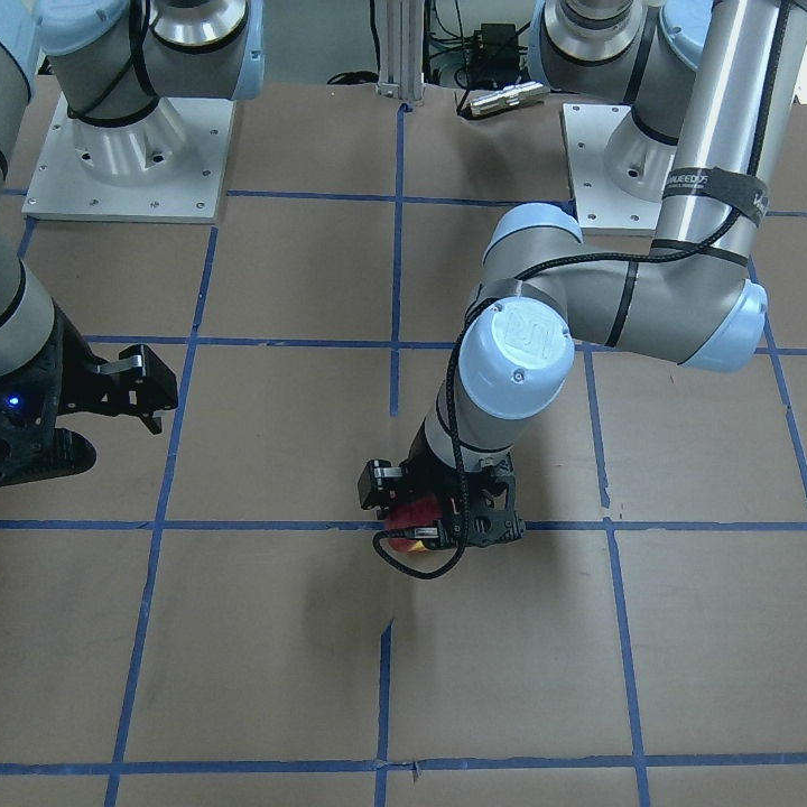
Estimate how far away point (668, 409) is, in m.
0.945
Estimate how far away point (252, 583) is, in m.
0.815
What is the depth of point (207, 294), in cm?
99.5
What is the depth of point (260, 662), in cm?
77.5
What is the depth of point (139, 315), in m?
0.981
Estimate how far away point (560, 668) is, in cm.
78.5
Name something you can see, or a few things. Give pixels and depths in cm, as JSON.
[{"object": "aluminium frame post", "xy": [400, 21], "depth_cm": 108.6}, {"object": "silver cylindrical connector", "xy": [520, 94], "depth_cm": 118.1}, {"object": "black power adapter", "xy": [494, 44], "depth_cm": 223.3}]
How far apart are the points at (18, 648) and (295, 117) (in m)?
0.800
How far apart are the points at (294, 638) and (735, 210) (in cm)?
57.0
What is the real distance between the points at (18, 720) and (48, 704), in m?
0.029
